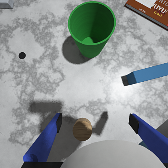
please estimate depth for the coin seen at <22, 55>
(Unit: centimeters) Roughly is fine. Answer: The coin seen at <22, 55> sits about 25 centimeters away.
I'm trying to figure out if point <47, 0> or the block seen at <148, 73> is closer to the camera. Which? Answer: The block seen at <148, 73>, it seems.
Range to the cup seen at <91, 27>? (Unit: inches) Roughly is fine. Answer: Estimated at 8 inches.
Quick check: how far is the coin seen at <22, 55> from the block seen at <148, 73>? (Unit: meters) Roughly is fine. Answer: Estimated: 0.30 meters.
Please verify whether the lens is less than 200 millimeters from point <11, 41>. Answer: No.
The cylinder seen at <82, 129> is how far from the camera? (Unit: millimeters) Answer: That's 192 millimeters.
